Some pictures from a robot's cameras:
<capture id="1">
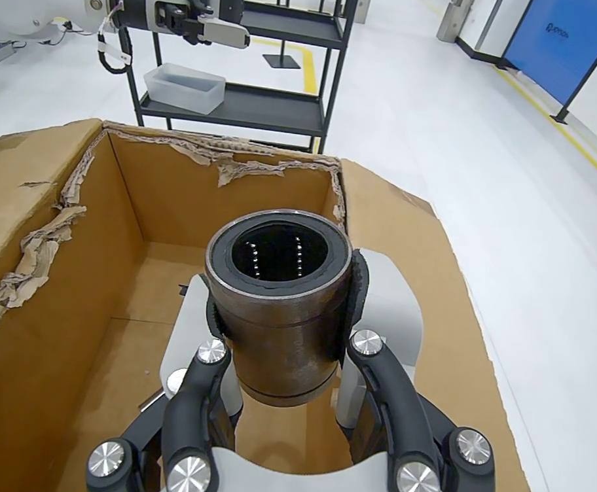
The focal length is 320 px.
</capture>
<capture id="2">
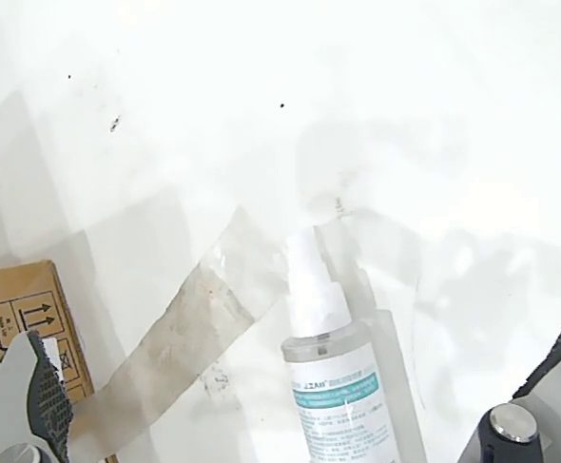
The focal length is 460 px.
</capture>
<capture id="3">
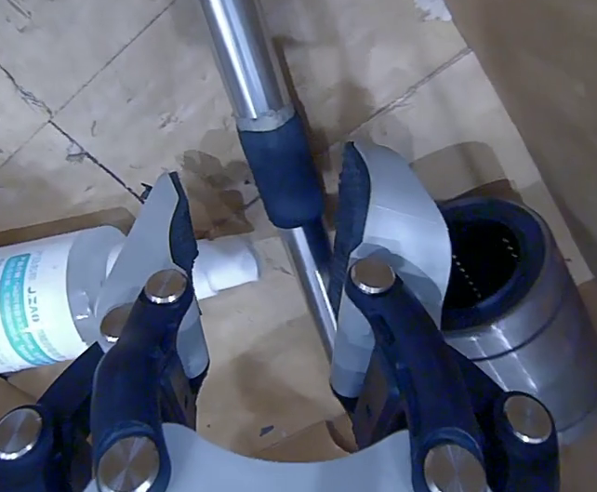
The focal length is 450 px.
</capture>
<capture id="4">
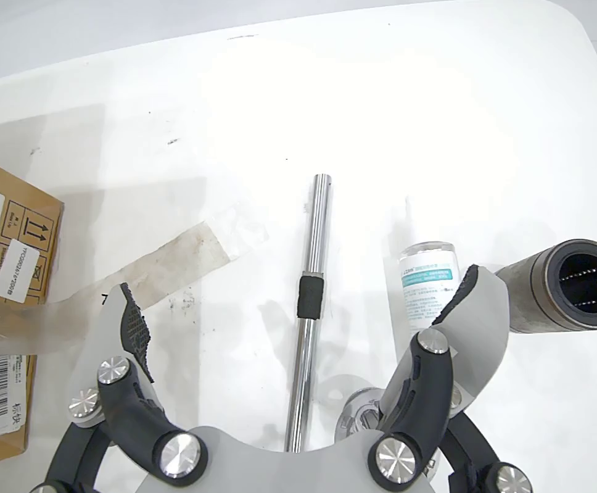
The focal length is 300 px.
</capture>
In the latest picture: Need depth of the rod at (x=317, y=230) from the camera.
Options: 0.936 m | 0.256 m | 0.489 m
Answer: 0.256 m
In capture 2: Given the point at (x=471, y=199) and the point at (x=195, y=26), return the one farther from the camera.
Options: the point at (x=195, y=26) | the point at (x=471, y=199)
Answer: the point at (x=195, y=26)
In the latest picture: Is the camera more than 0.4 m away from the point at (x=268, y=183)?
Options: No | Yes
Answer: No
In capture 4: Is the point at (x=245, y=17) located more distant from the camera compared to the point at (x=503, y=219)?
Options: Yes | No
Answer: Yes
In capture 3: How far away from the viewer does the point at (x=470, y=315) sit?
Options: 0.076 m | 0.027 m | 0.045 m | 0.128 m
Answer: 0.128 m
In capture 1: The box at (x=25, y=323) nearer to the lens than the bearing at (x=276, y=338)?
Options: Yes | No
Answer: No
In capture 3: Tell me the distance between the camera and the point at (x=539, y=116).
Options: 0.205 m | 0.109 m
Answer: 0.109 m
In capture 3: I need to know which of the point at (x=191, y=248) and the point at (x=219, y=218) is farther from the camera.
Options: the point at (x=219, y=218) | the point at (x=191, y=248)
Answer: the point at (x=219, y=218)
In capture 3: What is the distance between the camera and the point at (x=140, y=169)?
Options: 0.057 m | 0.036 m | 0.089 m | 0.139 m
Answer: 0.139 m
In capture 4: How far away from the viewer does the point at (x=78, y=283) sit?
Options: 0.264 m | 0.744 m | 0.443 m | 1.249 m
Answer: 0.264 m
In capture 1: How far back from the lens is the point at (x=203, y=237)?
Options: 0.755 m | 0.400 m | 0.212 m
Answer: 0.400 m
